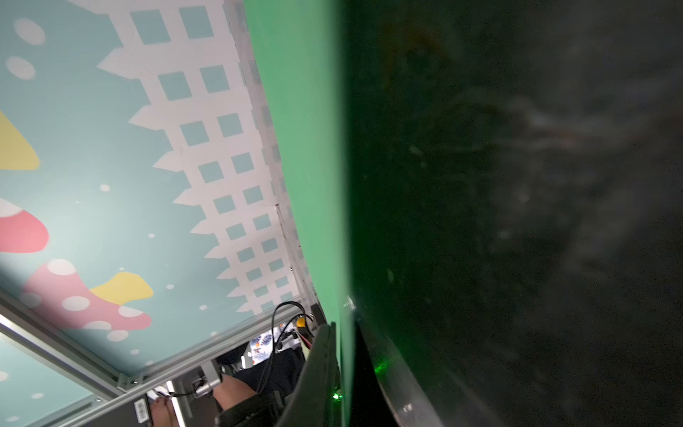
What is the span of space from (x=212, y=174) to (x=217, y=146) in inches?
1.75

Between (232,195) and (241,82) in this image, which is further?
(232,195)

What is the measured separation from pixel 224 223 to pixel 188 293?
0.545 feet

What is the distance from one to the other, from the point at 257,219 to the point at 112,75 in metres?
0.273

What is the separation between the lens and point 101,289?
1.324 ft

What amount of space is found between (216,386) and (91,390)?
1.085ft

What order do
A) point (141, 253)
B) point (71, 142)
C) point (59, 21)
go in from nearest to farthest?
point (59, 21)
point (71, 142)
point (141, 253)

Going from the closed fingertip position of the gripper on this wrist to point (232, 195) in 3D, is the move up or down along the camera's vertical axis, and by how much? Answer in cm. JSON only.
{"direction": "up", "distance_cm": 7.0}

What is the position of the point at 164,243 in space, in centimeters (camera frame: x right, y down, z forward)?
(-29.5, 5.8, 41.1)

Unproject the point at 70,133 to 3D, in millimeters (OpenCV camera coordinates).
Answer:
(-329, -85, 296)

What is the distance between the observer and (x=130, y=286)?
42.2 centimetres

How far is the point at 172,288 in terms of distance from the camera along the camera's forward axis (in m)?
0.459

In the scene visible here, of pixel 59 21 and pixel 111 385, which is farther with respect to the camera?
pixel 111 385

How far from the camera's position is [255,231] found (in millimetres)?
480

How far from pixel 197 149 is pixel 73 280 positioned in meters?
0.281

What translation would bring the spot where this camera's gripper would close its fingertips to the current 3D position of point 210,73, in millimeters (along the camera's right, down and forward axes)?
(-173, -221, 232)

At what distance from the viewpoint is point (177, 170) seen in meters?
0.365

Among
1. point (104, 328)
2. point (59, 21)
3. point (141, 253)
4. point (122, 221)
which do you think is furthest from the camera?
point (104, 328)

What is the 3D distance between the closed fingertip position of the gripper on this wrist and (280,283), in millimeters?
521

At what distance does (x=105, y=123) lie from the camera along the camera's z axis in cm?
30.4

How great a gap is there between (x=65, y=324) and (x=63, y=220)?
0.199 metres

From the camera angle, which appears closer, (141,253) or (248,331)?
(141,253)

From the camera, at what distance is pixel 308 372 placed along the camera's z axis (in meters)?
0.072

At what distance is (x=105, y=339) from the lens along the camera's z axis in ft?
1.489

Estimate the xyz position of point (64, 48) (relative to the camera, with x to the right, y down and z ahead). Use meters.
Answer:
(-0.299, -0.162, 0.261)

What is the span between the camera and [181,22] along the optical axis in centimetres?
29.1
